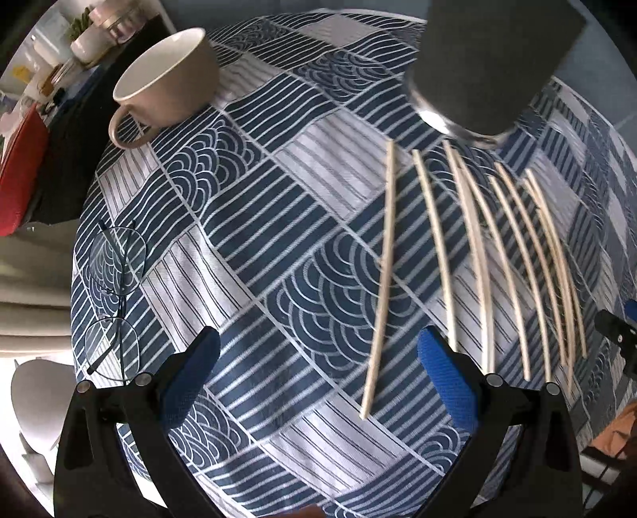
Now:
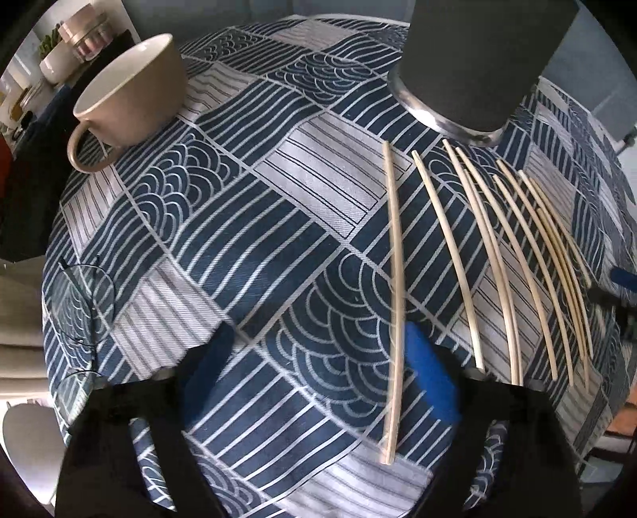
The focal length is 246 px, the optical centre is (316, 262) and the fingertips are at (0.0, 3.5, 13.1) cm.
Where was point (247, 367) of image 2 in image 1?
[249, 319]
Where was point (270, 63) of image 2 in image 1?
[295, 57]
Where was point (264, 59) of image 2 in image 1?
[290, 53]
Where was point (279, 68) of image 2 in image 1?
[303, 64]
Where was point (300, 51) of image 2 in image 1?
[324, 47]
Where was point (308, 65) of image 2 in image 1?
[330, 62]
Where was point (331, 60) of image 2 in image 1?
[351, 58]
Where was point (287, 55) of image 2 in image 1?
[311, 51]
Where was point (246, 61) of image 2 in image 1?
[273, 53]
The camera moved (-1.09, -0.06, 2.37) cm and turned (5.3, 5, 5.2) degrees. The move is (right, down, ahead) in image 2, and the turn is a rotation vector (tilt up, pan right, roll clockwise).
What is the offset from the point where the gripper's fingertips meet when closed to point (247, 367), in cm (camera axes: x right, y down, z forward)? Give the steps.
Same point in image 1: (249, 319)
Lens distortion: too large to triangulate
Depth ≈ 9.3 cm
Right of the camera ≈ -2.9 cm
Down from the camera ≈ 4.3 cm
From the fingertips = (right, down, depth) − fingertips = (-2.9, 4.3, 9.3) − (0.0, 3.5, 13.1) = (-2.9, 0.8, -3.8) cm
Would the fingertips close on that exact spot? maybe
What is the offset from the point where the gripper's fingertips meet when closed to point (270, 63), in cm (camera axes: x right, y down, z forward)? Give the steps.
Same point in image 1: (295, 57)
Lens distortion: too large to triangulate
Depth ≈ 13.8 cm
Right of the camera ≈ -3.5 cm
Down from the camera ≈ -15.1 cm
From the fingertips = (right, down, depth) − fingertips = (-3.5, -15.1, 13.8) − (0.0, 3.5, 13.1) = (-3.5, -18.6, 0.7) cm
Would the fingertips close on that exact spot? no
